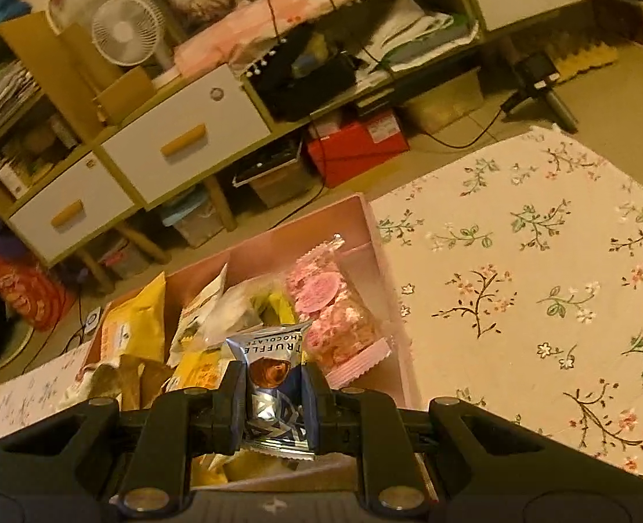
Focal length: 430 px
Who is nearer to the camera, the silver truffle packet at column 273, row 388 or the point at column 74, row 338? Answer: silver truffle packet at column 273, row 388
Find out if the point at column 46, row 326 is farther than 80cm from the camera
(yes/no) Answer: Yes
Check whether the distance from the camera to the point at column 72, row 36 exceeds 50cm. (yes/no) Answer: Yes
